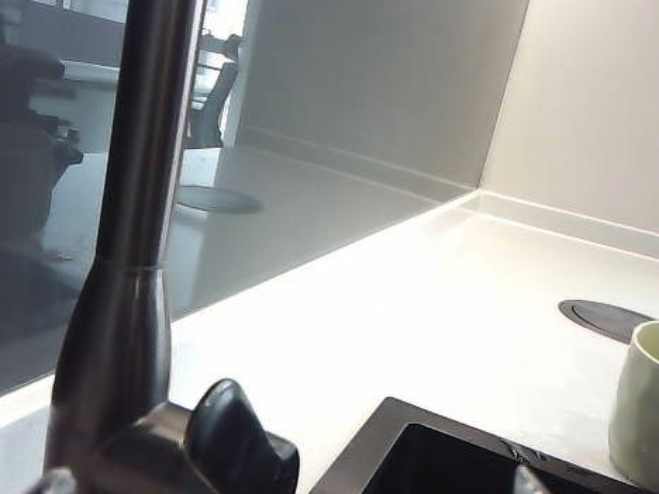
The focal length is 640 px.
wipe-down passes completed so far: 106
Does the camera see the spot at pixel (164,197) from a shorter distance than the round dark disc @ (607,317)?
yes

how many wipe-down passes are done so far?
106 passes

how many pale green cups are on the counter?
There is one pale green cup.

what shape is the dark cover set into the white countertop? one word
round

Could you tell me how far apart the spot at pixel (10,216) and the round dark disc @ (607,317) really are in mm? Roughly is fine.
703 millimetres

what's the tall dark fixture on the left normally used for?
dispensing water

